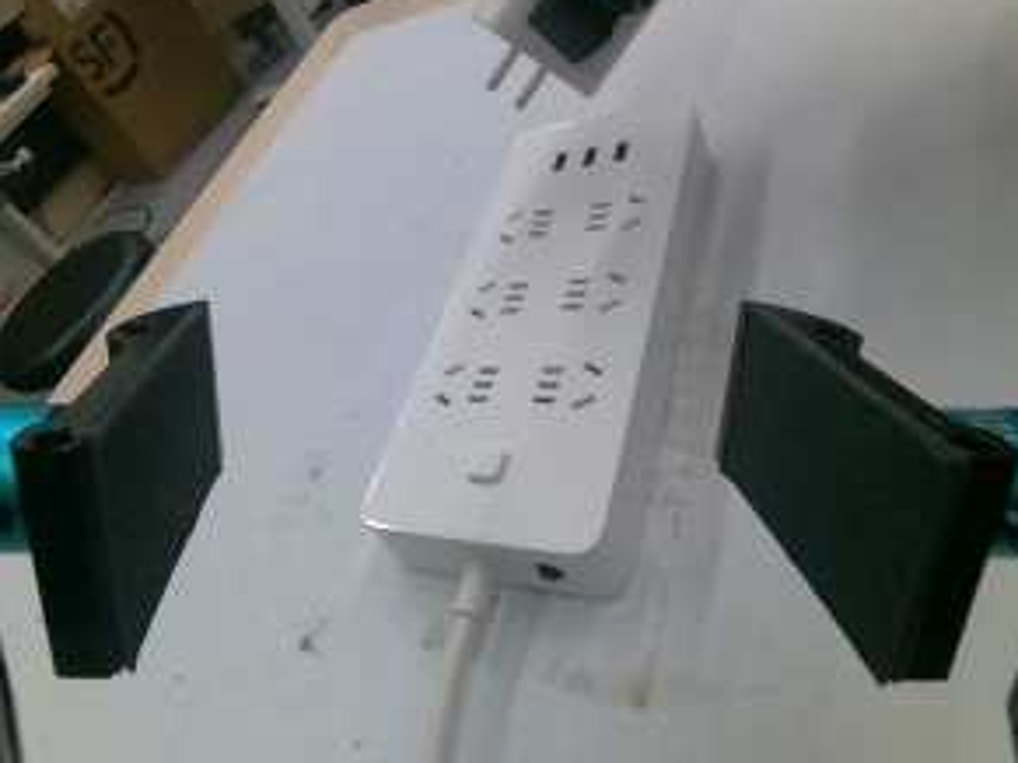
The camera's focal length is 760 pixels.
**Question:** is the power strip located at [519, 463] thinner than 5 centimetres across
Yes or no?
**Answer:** No.

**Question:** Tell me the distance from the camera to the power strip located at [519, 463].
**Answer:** I'd say 24.5 centimetres.

